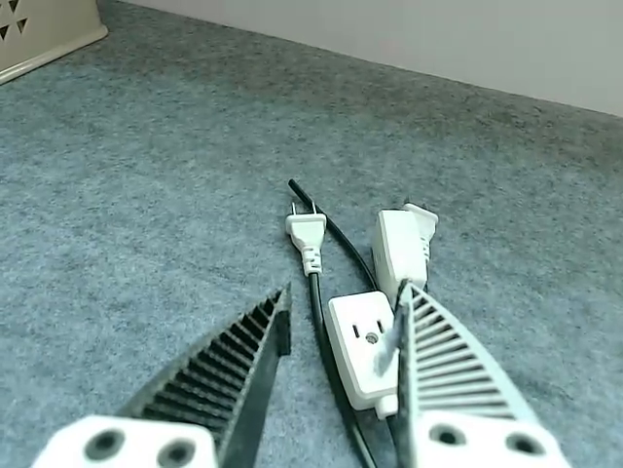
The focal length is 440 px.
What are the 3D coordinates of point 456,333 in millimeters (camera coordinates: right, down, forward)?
(34, 23, 104)

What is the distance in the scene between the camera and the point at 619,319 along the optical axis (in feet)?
0.769

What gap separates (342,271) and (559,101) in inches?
11.62

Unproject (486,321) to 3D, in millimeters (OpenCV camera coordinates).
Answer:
(90, 43, 226)

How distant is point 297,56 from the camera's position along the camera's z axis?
0.406 metres

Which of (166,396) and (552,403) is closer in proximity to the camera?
(166,396)

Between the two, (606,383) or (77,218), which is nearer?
(606,383)

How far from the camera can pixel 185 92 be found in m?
0.346

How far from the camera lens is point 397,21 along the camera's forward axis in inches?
15.42

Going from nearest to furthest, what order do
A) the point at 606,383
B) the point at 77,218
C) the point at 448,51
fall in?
the point at 606,383, the point at 77,218, the point at 448,51

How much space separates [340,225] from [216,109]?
0.144m

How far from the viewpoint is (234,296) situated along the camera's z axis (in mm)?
220

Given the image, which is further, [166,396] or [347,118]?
[347,118]

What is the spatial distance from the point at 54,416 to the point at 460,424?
0.543 ft

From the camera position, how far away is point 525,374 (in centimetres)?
20.6

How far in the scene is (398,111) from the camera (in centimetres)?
35.9

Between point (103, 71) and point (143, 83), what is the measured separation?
0.120ft

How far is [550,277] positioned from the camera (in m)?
0.251

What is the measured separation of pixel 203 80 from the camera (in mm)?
361

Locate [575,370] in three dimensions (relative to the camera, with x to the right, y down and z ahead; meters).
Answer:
(0.126, 0.064, 0.210)

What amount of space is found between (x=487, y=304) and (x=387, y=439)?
0.094 meters

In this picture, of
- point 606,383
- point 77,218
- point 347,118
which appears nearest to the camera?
point 606,383

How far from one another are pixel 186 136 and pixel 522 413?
278 millimetres
